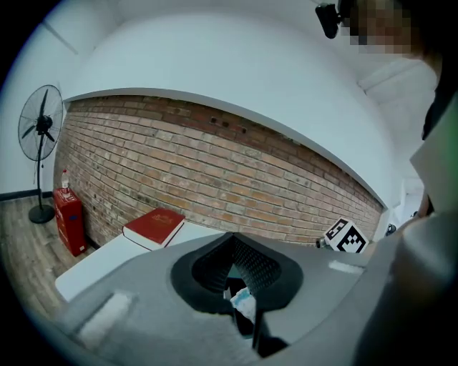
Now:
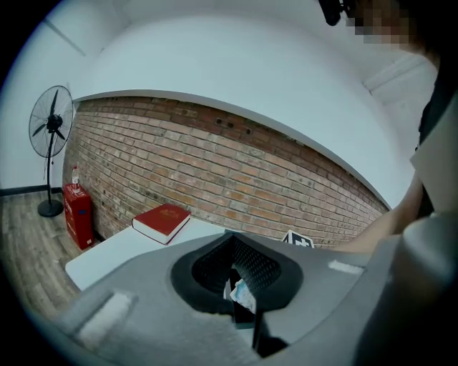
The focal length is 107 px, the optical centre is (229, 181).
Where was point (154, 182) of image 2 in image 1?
[146, 185]
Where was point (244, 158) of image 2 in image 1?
[240, 158]
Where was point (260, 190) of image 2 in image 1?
[257, 191]
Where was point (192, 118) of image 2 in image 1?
[185, 117]
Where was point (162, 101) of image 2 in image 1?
[153, 100]
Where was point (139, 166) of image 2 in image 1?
[130, 168]
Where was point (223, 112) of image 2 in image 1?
[218, 111]
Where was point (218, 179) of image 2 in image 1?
[213, 180]
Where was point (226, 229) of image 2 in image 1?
[224, 231]
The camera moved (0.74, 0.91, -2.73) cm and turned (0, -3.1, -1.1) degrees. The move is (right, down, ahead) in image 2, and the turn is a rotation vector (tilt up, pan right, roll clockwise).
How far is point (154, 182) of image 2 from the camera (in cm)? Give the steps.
In image 1: (146, 185)
Lens distortion: too large to triangulate
Depth ≈ 62.5 cm
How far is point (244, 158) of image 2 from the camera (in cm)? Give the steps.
In image 1: (240, 158)
Lens distortion: small
With the camera's turn undone = (240, 158) rotated by (0, 3.1, 1.1) degrees = (246, 158)
Parallax in x = 246 - 244 = 2 px, too small to triangulate
Depth ≈ 64.2 cm
